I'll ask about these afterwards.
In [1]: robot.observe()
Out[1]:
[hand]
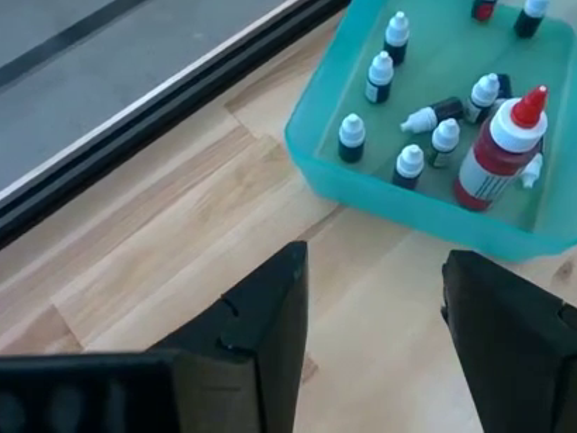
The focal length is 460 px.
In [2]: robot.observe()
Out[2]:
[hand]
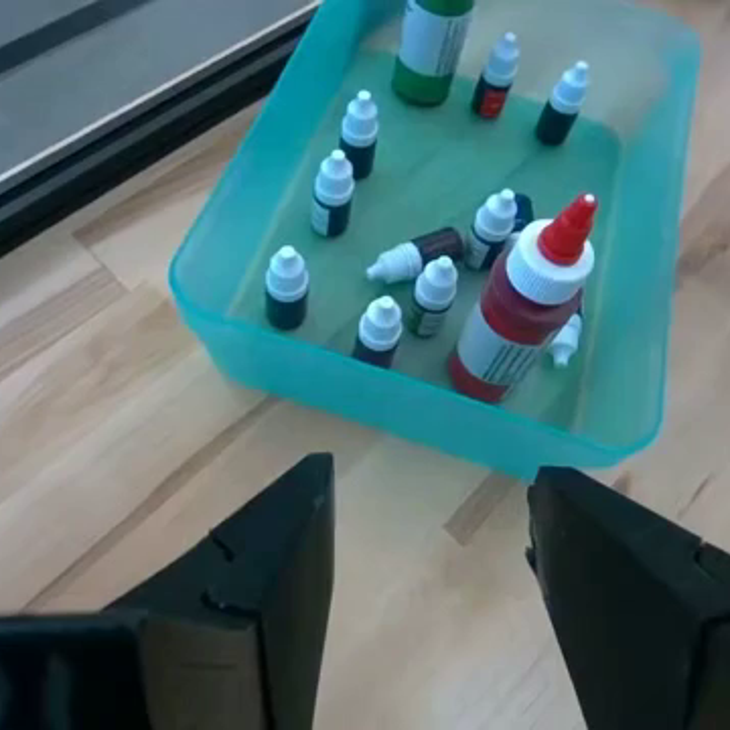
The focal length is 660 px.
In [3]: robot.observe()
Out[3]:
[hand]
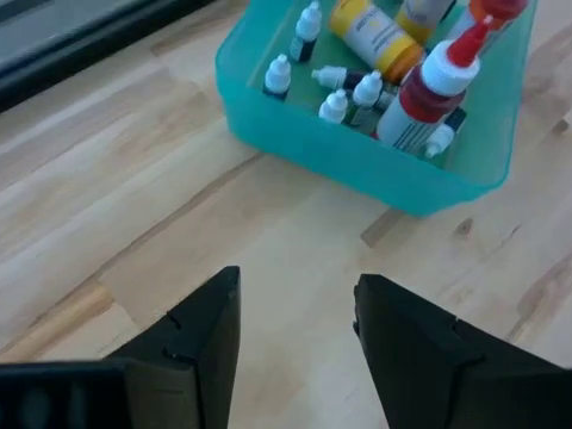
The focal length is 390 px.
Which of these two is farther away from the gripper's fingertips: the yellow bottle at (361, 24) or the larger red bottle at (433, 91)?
yellow bottle
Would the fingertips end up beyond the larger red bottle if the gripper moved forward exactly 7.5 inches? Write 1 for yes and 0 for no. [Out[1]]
1
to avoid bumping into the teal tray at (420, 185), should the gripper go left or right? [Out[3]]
left
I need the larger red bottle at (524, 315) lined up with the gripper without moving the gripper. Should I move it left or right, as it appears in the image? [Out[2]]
left
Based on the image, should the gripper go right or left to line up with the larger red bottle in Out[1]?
right
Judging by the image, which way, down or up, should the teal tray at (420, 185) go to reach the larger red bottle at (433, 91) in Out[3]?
up
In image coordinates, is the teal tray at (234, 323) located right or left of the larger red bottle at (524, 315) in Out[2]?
left
